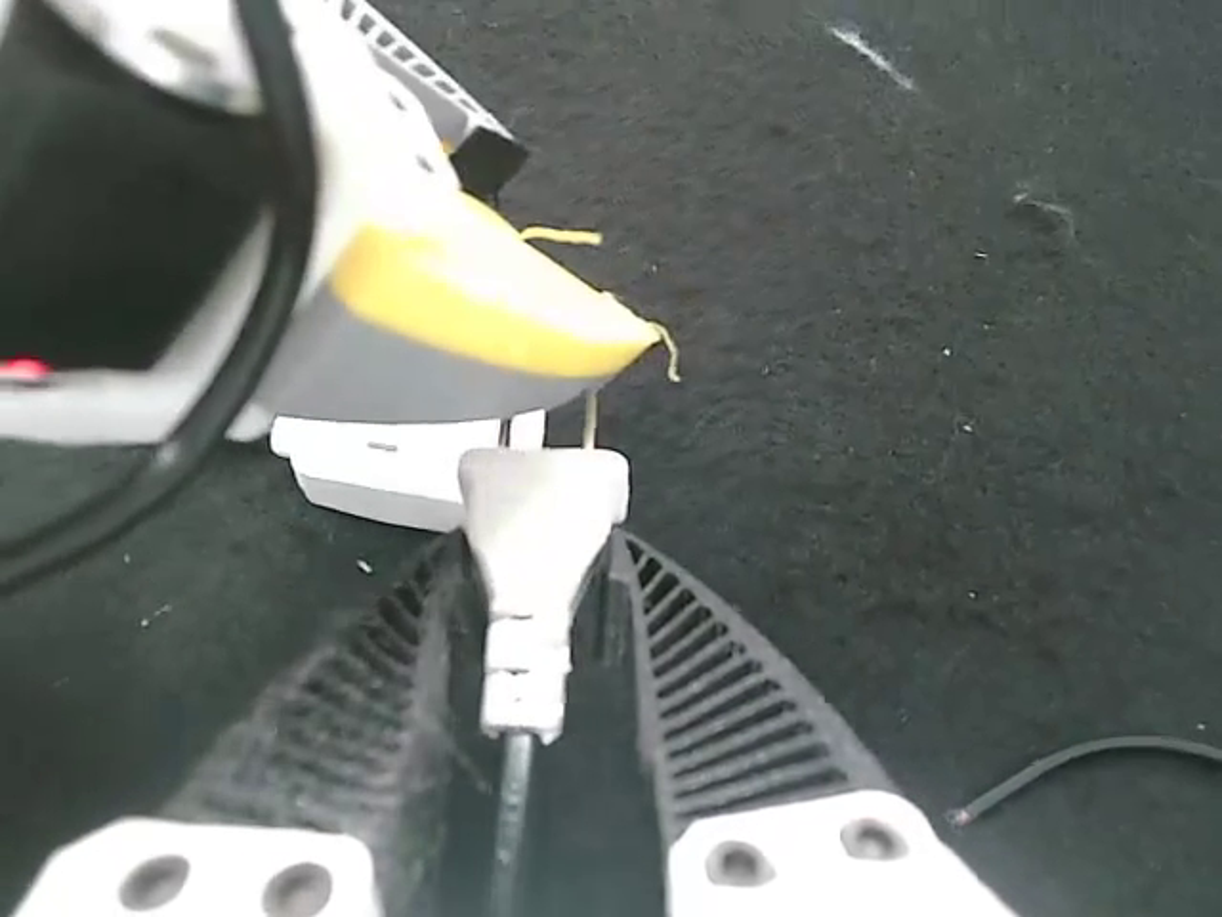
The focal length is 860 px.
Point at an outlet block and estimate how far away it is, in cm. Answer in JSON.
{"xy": [384, 469], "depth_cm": 17.7}
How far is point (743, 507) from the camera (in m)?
0.206
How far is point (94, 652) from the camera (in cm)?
17.4
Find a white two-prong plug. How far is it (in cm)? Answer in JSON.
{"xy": [539, 518], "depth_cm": 12.0}
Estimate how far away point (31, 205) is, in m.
0.069
